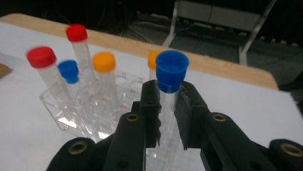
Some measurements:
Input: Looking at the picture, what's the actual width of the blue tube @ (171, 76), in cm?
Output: 1.2 cm
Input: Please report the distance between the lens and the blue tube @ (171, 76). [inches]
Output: 2.5 in
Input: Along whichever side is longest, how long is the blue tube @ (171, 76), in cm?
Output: 2.0 cm
